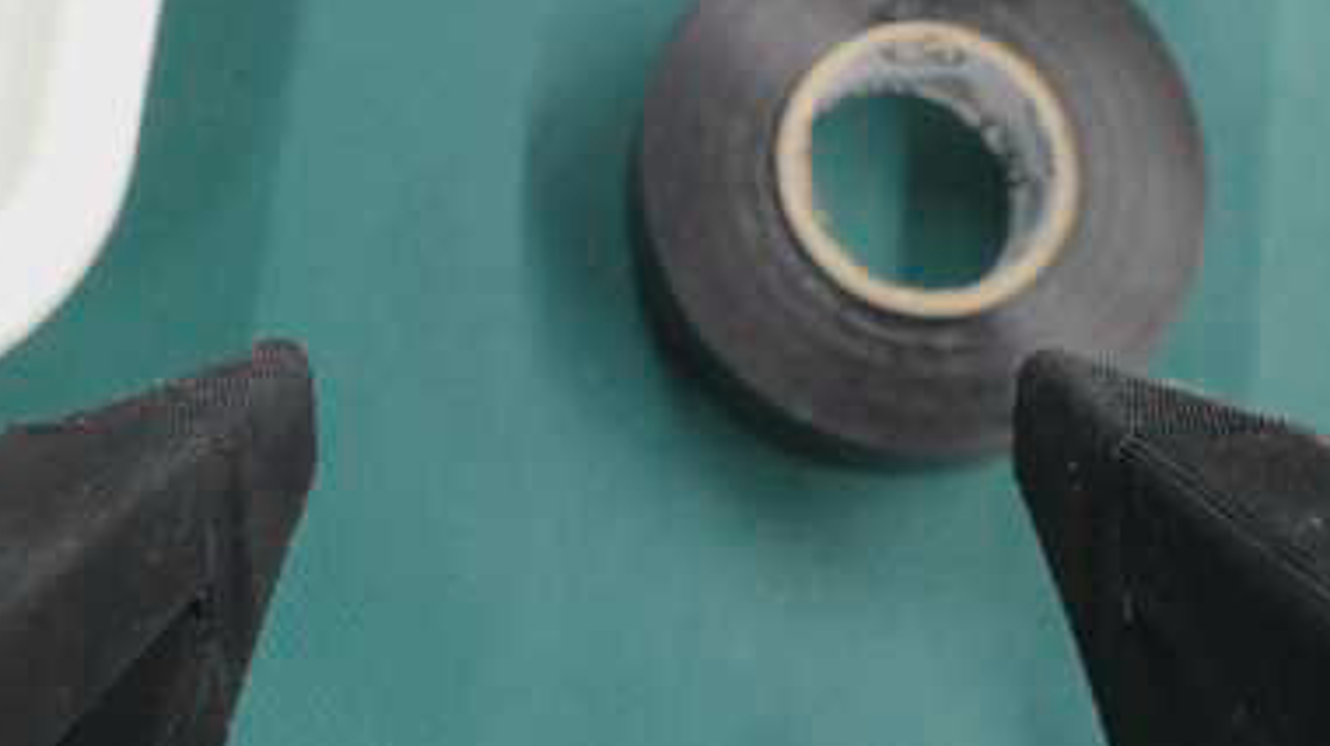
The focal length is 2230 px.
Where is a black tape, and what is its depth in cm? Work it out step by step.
Position in the image: (974, 5)
Endpoints: (656, 86), (1189, 280)
Apparent size = √((1189 - 656)² + (280 - 86)²) = 567 px
Real size ≈ 6.9 cm
Distance from the camera = focal length × real size / apparent size = 2230 × 6.9 / 567 = 27.1 cm
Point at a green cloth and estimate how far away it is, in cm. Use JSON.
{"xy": [663, 733], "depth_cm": 26.8}
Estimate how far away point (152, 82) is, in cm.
27.8
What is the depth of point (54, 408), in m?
0.267
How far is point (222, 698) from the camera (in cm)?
14.4
